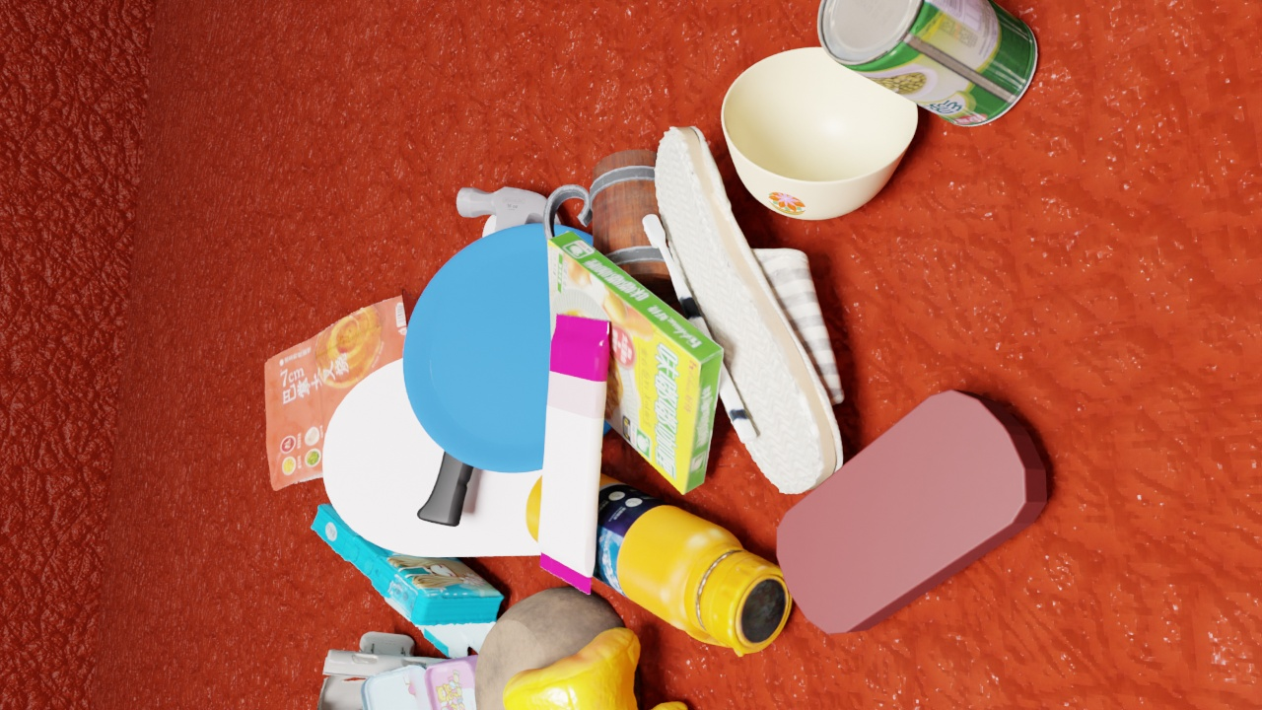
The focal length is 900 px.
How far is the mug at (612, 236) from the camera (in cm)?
72.4
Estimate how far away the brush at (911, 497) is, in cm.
52.8
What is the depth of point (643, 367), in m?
0.649
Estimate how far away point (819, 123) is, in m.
0.548
